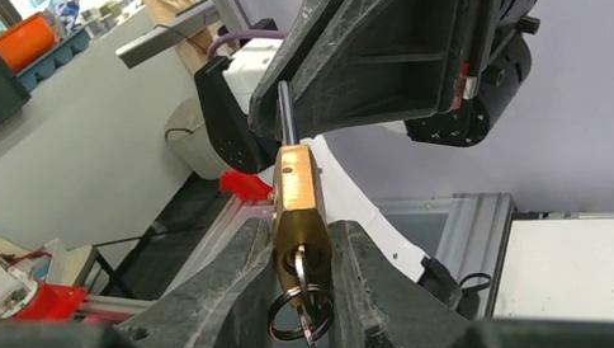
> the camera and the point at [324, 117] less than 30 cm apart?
yes
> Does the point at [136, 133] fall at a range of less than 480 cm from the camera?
yes
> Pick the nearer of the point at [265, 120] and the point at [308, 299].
the point at [308, 299]
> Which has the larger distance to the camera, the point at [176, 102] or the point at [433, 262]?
the point at [176, 102]
